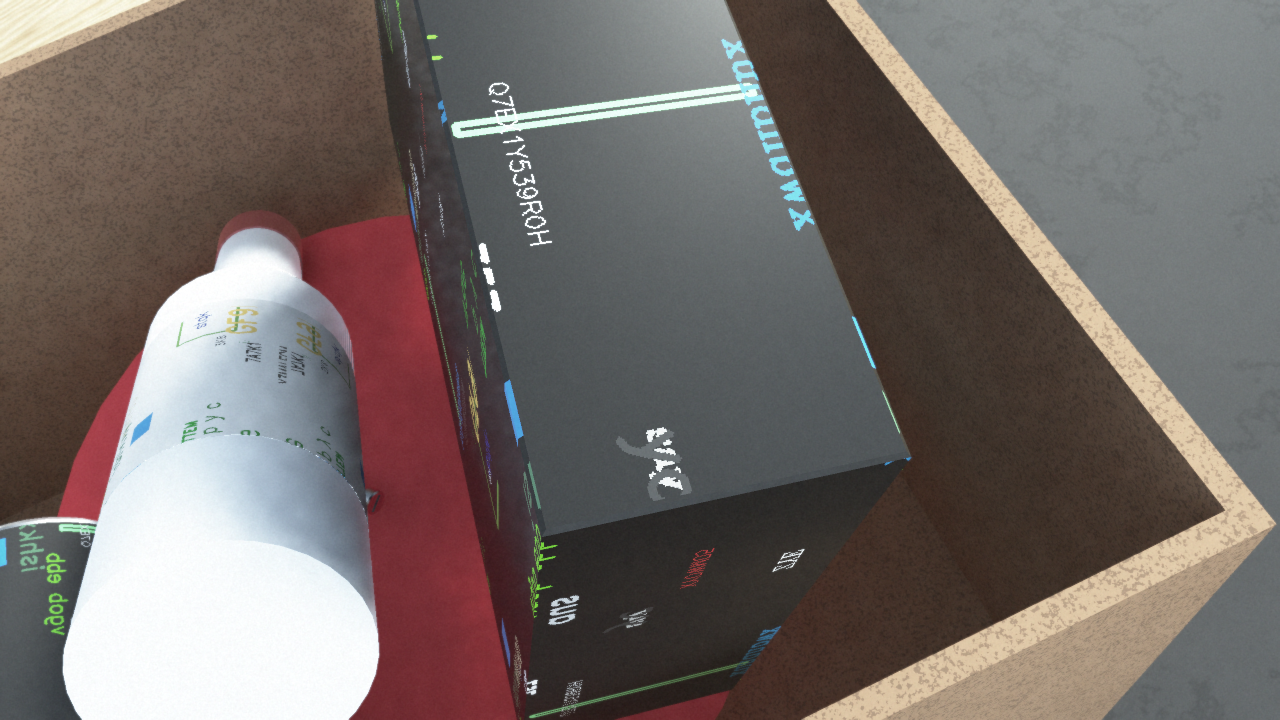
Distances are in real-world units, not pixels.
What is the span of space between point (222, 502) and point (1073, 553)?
23.6cm

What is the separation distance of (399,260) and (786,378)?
29.3 cm

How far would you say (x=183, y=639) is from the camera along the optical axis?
22.7 centimetres

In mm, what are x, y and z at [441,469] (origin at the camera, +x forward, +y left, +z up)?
(423, 73, -40)

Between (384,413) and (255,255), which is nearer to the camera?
(255,255)

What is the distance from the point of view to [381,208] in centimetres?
48.2

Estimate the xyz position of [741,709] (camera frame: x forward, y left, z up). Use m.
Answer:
(0.448, -0.040, -0.136)

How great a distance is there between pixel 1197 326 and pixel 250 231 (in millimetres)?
393

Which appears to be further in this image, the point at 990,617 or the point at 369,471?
the point at 990,617

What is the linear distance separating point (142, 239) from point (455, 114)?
294 millimetres

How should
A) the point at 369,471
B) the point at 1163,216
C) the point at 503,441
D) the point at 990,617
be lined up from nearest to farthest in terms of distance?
the point at 503,441, the point at 369,471, the point at 990,617, the point at 1163,216

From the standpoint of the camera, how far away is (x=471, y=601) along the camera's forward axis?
40.4 cm

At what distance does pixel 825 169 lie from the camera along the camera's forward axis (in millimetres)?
399

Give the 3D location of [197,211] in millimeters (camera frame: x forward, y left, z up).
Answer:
(443, 171, 57)

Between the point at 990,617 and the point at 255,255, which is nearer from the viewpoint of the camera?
the point at 255,255

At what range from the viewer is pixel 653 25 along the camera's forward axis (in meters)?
0.211

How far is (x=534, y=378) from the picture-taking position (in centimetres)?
17.3

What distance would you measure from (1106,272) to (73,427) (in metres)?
0.469

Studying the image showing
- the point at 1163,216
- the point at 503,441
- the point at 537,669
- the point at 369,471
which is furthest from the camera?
the point at 1163,216

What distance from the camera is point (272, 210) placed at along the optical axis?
0.458 m

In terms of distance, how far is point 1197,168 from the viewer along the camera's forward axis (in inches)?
21.21

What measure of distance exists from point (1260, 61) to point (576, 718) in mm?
485

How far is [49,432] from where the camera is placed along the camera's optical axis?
50.8cm
